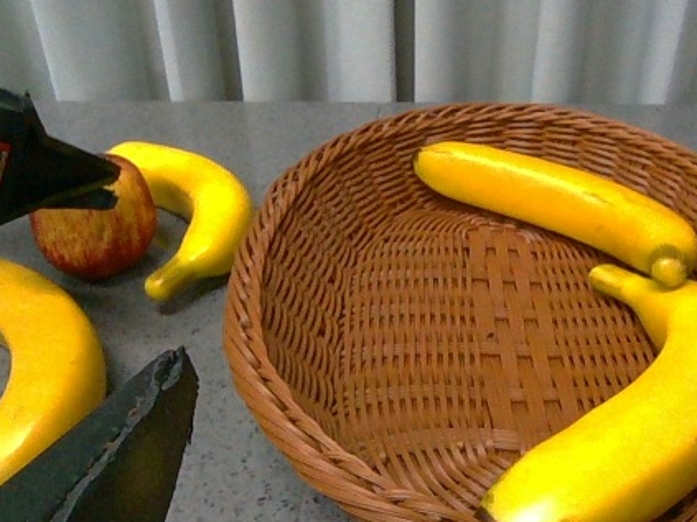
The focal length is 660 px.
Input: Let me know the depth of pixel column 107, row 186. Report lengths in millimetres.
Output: 376
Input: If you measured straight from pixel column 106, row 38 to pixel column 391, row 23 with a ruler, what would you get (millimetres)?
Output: 287
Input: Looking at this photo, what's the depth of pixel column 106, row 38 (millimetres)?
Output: 657
